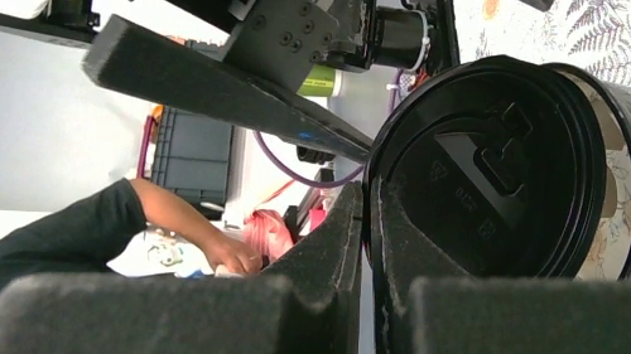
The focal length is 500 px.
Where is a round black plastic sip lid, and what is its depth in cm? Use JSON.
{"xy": [490, 155], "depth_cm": 15.4}
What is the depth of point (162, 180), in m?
2.285
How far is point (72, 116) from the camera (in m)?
2.455
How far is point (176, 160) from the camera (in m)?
2.333
